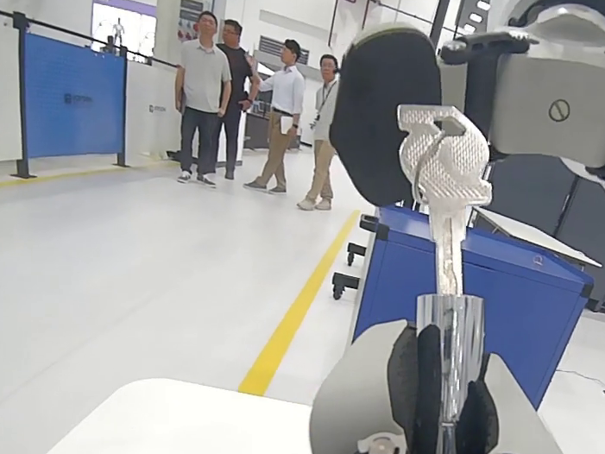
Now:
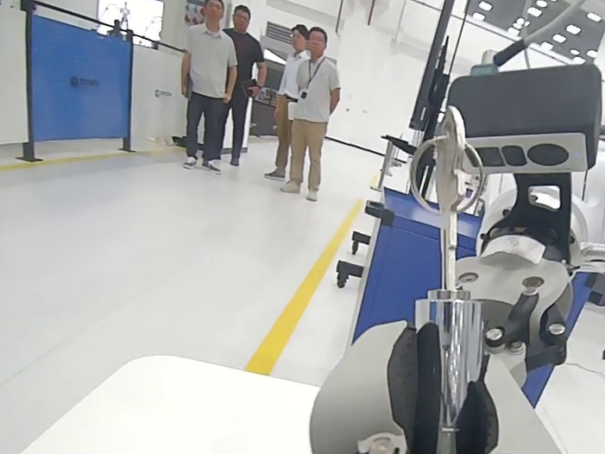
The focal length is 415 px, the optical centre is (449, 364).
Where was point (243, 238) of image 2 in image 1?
[238, 252]
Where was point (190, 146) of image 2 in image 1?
[184, 160]
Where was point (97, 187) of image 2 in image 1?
[91, 203]
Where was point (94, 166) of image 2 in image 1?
[88, 181]
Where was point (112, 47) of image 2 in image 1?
[106, 64]
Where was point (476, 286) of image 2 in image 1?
moved
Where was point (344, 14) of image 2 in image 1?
[337, 28]
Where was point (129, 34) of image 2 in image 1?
[123, 50]
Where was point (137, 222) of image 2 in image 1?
[132, 237]
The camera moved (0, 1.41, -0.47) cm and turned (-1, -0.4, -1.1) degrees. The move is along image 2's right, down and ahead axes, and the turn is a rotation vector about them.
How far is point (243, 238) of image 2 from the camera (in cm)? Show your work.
Match in image 1: (238, 252)
Lens distortion: small
Without the rotation = (238, 252) rotated by (1, 0.4, 1.1) degrees = (243, 241)
Disparity in y = 241 − 238 = 3 px, too small to triangulate
Estimated depth ≈ 282.7 cm
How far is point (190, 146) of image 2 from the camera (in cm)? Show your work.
Match in image 1: (184, 160)
Lens distortion: too large to triangulate
Estimated depth ≈ 424.4 cm
